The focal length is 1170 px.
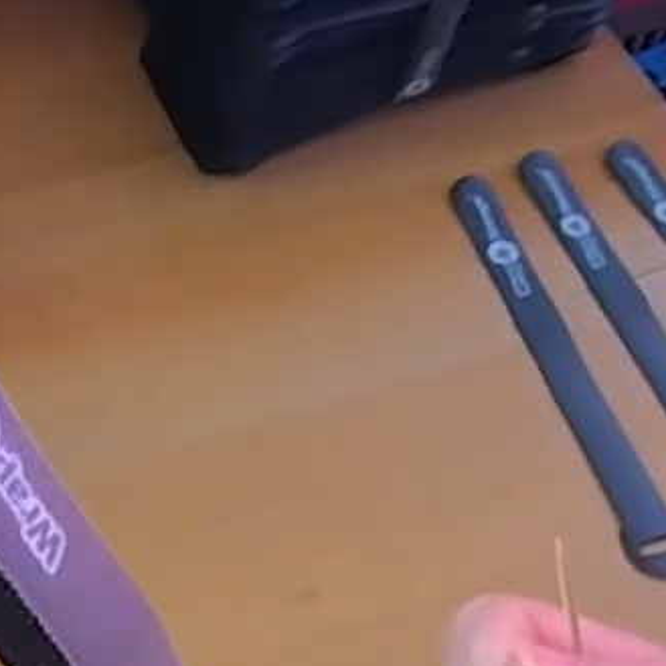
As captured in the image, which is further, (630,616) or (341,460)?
(341,460)

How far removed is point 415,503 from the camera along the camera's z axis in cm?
48.3

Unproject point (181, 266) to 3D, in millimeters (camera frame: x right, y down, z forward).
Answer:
(-68, -30, 524)

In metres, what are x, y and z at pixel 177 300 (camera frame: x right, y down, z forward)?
(-0.069, -0.014, 0.517)

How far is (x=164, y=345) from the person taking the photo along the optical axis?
507 millimetres

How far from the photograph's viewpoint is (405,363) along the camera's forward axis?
1.652 feet

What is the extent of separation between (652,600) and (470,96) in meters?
0.276

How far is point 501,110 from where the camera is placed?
60.4cm

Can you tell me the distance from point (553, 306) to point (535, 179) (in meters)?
0.080

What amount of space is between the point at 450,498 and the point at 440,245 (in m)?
0.125

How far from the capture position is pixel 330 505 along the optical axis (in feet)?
1.602

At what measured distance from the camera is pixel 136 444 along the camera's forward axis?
492 mm

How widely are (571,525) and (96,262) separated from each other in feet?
0.772

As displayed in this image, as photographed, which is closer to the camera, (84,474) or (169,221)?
(84,474)

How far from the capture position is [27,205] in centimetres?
54.1

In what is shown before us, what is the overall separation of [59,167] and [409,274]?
0.588ft

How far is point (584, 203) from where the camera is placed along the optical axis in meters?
0.567

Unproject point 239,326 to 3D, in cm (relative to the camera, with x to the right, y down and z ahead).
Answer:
(-4.1, -0.3, 51.2)

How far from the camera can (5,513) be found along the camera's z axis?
0.148 m

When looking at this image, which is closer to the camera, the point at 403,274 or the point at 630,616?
the point at 630,616
